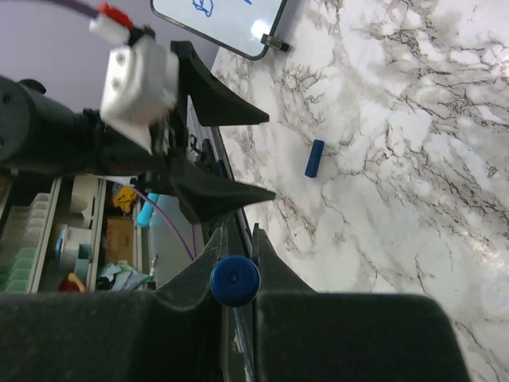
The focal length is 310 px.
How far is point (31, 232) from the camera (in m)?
2.224
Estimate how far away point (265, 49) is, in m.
0.434
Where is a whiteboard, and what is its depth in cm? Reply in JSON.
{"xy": [235, 24], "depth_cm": 43.8}
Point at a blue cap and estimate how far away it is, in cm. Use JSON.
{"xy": [235, 274], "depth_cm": 8.5}
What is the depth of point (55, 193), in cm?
245.5
